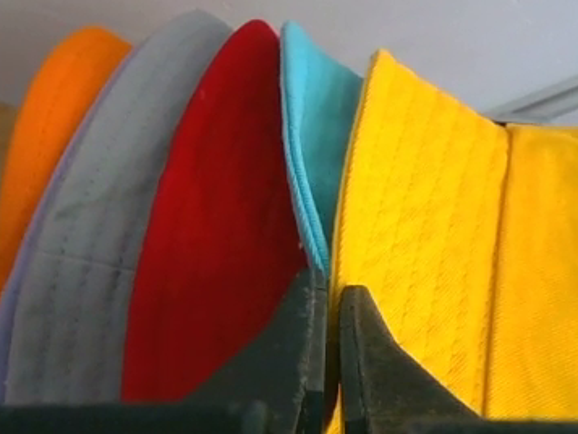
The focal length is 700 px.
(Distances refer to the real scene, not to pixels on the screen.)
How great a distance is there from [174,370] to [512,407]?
2.82 inches

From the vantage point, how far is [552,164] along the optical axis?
176mm

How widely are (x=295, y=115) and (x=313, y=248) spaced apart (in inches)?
1.26

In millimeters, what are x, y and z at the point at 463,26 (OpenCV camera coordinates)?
(121, -131, 471)

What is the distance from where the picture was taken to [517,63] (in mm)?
623

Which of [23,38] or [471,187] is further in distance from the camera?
[23,38]

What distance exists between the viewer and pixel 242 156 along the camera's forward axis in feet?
0.533

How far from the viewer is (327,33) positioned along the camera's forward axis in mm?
405

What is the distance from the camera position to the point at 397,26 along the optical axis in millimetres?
432

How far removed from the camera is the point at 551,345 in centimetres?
15.4

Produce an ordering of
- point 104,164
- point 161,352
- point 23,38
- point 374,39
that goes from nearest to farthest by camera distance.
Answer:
point 161,352
point 104,164
point 23,38
point 374,39

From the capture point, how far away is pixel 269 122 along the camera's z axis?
0.549 feet

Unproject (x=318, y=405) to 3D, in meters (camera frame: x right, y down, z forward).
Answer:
(0.004, 0.022, 0.083)

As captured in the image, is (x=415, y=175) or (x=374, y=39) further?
(x=374, y=39)

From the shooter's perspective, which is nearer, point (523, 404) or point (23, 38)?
point (523, 404)

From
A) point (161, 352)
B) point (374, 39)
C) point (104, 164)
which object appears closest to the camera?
point (161, 352)

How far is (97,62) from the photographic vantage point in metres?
0.191

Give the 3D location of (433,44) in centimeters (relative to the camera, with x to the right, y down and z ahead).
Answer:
(10.3, -12.3, 48.9)

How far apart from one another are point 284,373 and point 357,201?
6.4 cm

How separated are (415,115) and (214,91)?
0.049 metres

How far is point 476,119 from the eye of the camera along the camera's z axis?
177 mm

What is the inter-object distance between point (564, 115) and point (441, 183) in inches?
26.54

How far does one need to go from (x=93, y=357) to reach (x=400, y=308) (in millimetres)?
67
